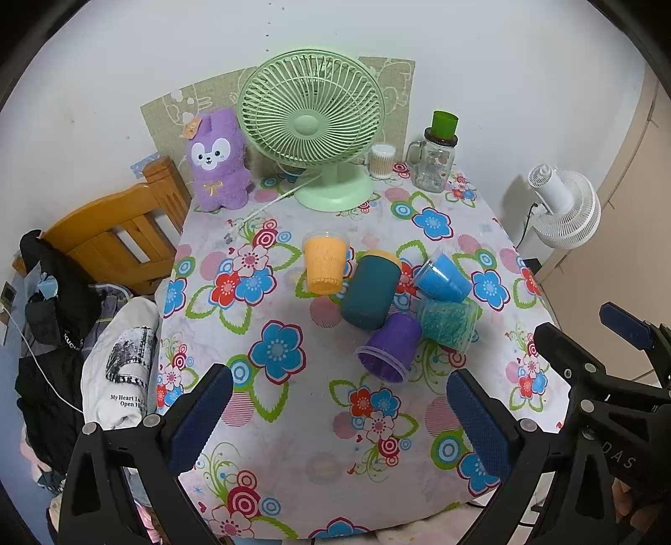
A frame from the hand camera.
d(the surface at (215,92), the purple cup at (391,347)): 576 mm
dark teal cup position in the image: (370,290)
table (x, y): (294,419)
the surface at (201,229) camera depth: 502 mm
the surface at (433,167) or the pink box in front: pink box not visible
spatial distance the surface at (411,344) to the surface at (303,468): 218 mm
